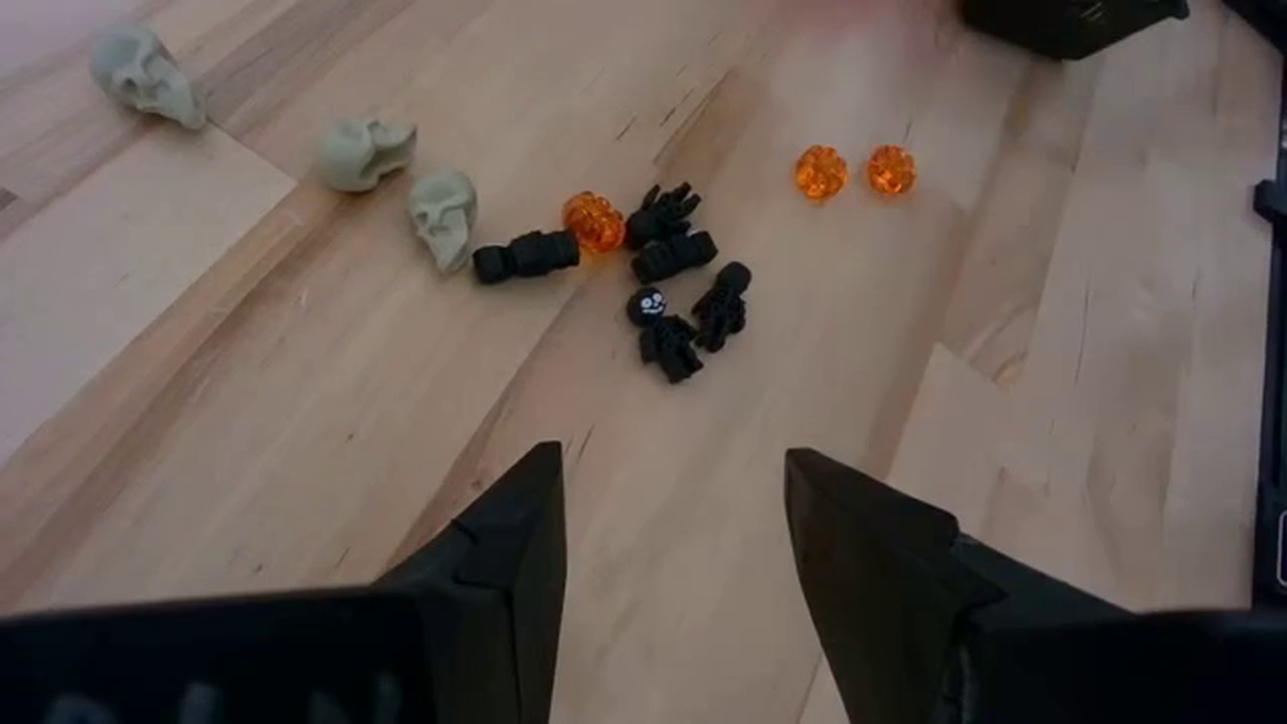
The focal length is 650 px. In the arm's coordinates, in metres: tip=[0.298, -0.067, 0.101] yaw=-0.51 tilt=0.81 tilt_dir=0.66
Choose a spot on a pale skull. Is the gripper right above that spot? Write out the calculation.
Pale skull: at (135, 71)
Going straight down, the gripper lands at: (552, 549)
Offset right in the picture ≈ -0.137 m
Offset up in the picture ≈ 0.128 m
Picture right, in the arm's axes = (cos(yaw), sin(yaw)) = (cos(-0.51), sin(-0.51)) = (0.873, -0.488)
Picture up, in the arm's axes = (-sin(yaw), cos(yaw)) = (0.488, 0.873)
Move = offset right × picture right + offset up × picture up = -0.137 × (0.873, -0.488) + 0.128 × (0.488, 0.873) = (-0.057, 0.179) m
Goal = tip + move = (0.298, -0.067) + (-0.057, 0.179) = (0.241, 0.112) m
Distance to move = √((-0.057)² + 0.179²) = 0.188 m
Lined up (within 0.02 m)? 0.188 ≥ 0.02, so no
